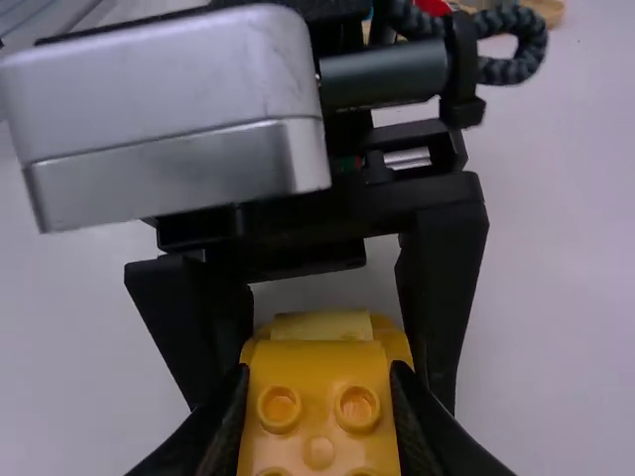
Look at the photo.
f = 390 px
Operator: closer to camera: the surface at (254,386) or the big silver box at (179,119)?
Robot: the big silver box at (179,119)
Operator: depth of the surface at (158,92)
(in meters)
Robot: 0.051 meters
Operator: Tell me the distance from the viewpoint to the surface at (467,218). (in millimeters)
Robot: 99 millimeters
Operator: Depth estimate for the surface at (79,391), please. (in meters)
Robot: 0.160 meters
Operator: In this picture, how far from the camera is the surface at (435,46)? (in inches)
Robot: 2.8 inches
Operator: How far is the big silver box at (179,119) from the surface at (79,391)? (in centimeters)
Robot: 15.6 centimeters
